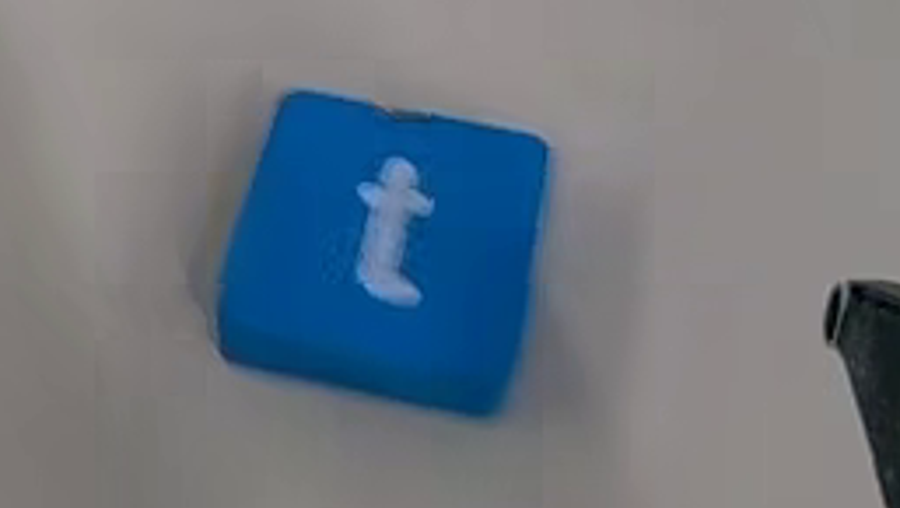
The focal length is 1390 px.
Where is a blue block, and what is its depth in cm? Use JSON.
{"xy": [383, 236], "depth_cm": 15.1}
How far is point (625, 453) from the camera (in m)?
0.148
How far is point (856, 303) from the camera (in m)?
0.102
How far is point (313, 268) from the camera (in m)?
0.149
